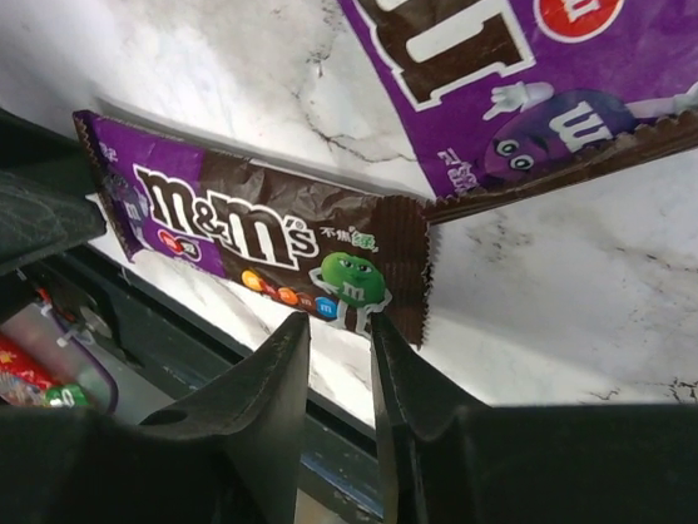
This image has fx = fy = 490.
Query: Does the gap between the lens and pixel x=392, y=34 exceed 200 mm?
1) Yes 2) No
Result: 2) No
Query: Estimate how far from the lens pixel x=204, y=337 is.
1) 98 mm 2) 292 mm 3) 169 mm
Result: 2) 292 mm
Query: Which is nearest the camera out of pixel x=217, y=77 and pixel x=287, y=285?
1) pixel x=217, y=77 2) pixel x=287, y=285
Result: 1) pixel x=217, y=77
Query: Quick check: how far is pixel x=392, y=34 from pixel x=204, y=337?
1) 502 mm 2) 244 mm
Result: 2) 244 mm
Query: Pixel x=620, y=448 — depth?
1) 12 mm 2) 32 mm 3) 19 mm
Result: 2) 32 mm
Query: Pixel x=523, y=41 and pixel x=271, y=15: distance?
1) 17 mm 2) 34 mm 3) 66 mm 4) 9 mm
Result: 3) 66 mm
Query: quick check: pixel x=523, y=41 or pixel x=271, y=15 closer to cam?
1) pixel x=271, y=15 2) pixel x=523, y=41
Result: 2) pixel x=523, y=41
Query: how far pixel x=620, y=448 from pixel x=217, y=77
1) 215 mm 2) 136 mm
Result: 2) 136 mm
